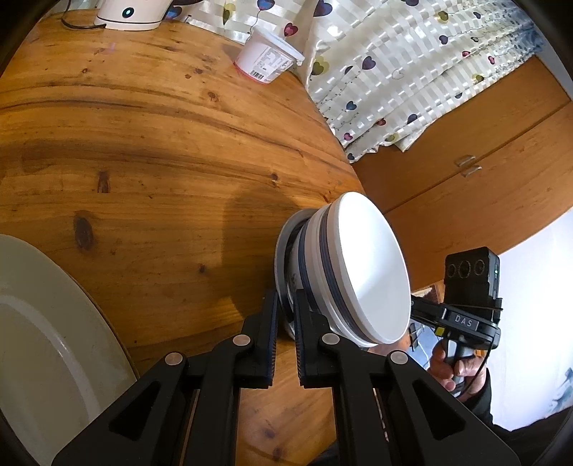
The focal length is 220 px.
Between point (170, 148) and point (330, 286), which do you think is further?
point (170, 148)

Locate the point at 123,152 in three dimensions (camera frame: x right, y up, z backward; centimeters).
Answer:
(-12.4, 6.7, -12.6)

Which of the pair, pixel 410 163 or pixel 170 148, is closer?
pixel 170 148

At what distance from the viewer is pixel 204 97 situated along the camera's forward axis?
0.213 meters

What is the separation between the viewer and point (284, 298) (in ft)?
0.412

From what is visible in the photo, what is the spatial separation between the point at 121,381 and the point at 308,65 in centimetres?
69.1

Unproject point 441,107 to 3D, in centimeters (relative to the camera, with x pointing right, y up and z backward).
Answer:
(69.1, 59.0, -65.4)

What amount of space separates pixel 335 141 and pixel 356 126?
21.54 inches

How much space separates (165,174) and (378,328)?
0.596 ft

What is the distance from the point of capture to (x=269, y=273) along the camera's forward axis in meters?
0.181

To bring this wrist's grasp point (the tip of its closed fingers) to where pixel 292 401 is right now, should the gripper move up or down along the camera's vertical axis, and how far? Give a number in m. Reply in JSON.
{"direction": "down", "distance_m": 0.093}

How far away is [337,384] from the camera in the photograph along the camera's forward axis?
63 millimetres

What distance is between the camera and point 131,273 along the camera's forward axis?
108mm

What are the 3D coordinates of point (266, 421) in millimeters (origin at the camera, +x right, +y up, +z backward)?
(-14, -131, -120)

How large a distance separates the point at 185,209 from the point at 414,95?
0.989 meters

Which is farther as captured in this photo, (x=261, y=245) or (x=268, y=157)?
(x=268, y=157)

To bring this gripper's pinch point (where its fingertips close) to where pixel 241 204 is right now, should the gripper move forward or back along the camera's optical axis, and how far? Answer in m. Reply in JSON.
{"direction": "forward", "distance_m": 0.059}

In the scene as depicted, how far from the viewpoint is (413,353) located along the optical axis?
32.2 centimetres

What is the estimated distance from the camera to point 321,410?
153 mm

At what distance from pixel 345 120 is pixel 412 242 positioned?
634 millimetres

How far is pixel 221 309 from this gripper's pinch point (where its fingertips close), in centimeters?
4.5

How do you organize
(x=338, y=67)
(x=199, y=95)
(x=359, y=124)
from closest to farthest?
(x=199, y=95)
(x=338, y=67)
(x=359, y=124)

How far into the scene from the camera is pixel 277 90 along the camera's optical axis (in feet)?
1.218

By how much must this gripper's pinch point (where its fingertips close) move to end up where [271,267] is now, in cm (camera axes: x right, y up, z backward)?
(-1.1, 1.2, -5.5)

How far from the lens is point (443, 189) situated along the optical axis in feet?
2.524

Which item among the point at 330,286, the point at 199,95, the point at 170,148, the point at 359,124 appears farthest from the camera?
the point at 359,124

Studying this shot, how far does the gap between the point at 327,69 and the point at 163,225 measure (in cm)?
72.2
